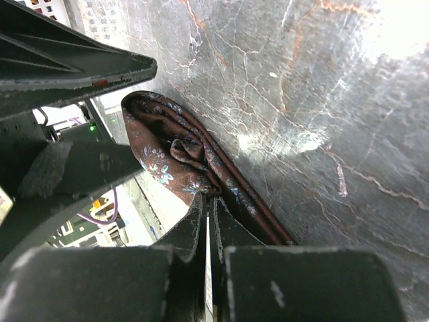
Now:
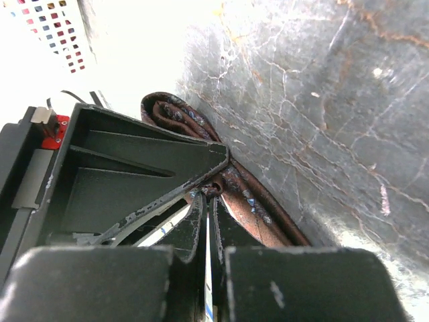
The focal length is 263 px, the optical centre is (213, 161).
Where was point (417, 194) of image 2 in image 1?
[369, 171]
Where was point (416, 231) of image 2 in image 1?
[371, 211]
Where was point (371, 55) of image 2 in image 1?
[319, 29]
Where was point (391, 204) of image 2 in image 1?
[348, 184]
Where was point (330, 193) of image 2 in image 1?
[294, 178]
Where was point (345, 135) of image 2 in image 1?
[302, 115]
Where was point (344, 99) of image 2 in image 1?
[299, 77]
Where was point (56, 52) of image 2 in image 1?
hidden
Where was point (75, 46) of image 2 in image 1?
hidden
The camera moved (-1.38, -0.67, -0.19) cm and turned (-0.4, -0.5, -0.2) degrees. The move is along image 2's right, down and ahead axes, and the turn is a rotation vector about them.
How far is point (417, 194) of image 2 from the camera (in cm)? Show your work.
Same point in image 1: (369, 171)
Lens distortion: small
Corrected for the turn = (369, 171) rotated by (0.4, 0.5, 0.2) degrees = (372, 170)
Shift in x = 372 − 417 = -45 px
Pixels from centre = 372 − 213 = 159 px
Depth = (focal length × move right − pixels from centre × move ahead) / shift = (263 × (-1.38) − 159 × (-0.19)) / (-45) = (-362.94 − (-30.21)) / (-45) = -332.73 / (-45) = 7.4 cm
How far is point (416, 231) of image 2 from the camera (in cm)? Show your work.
Same point in image 1: (371, 211)
Lens distortion: small
Corrected for the turn = (371, 211) rotated by (0.4, 0.5, 0.2) degrees = (374, 210)
Shift in x = 374 − 416 = -42 px
Pixels from centre = 374 − 213 = 161 px
Depth = (focal length × move right − pixels from centre × move ahead) / shift = (263 × (-1.38) − 161 × (-0.19)) / (-42) = (-362.94 − (-30.59)) / (-42) = -332.35 / (-42) = 7.9 cm
